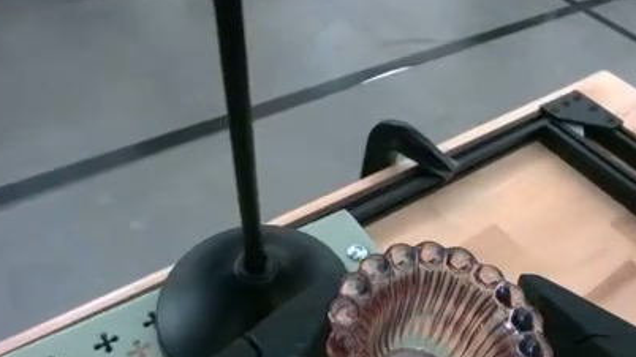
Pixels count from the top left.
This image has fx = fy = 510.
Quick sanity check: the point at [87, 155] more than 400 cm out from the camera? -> no
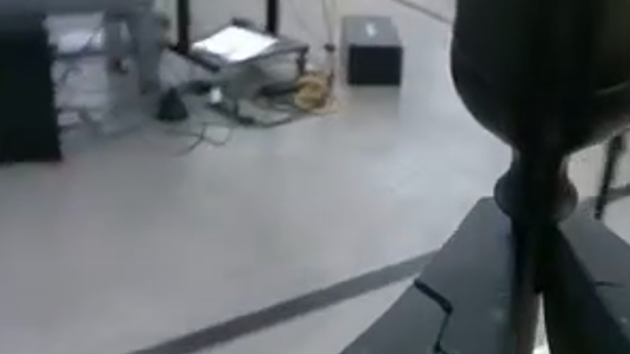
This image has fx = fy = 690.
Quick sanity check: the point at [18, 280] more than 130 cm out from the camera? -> yes
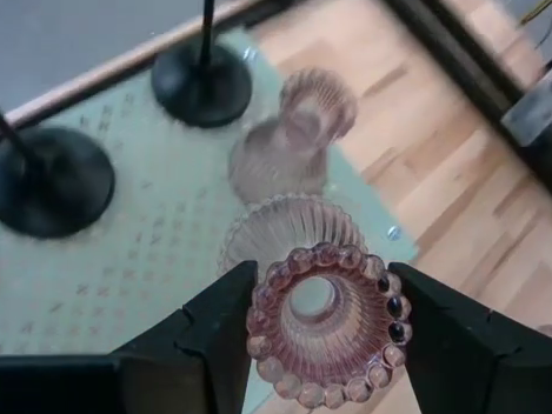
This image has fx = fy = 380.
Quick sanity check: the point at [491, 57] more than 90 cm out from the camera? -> no
